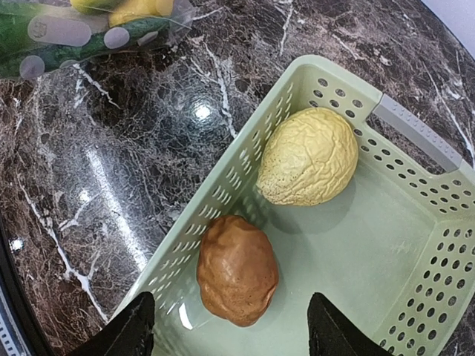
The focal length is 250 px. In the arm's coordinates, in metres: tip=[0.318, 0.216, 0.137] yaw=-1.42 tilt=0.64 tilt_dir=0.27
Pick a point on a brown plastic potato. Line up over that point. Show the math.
Brown plastic potato: at (238, 274)
Where the gripper would land: (240, 277)
Error right in the image: about -0.002 m
Error up in the image: about 0.002 m
Image right, in the arm's axes = (cos(yaw), sin(yaw)) = (cos(-1.42), sin(-1.42)) = (0.150, -0.989)
Image up, in the arm's axes = (-sin(yaw), cos(yaw)) = (0.989, 0.150)
Move = error right * image right + error up * image up = -0.002 * (0.150, -0.989) + 0.002 * (0.989, 0.150) = (0.002, 0.002) m
New position = tip + move = (0.318, 0.216) + (0.002, 0.002) = (0.320, 0.218) m
Length of the move = sqrt(0.002^2 + 0.002^2) = 0.003 m
Already lined up (within 0.02 m)? 0.003 < 0.02, so yes
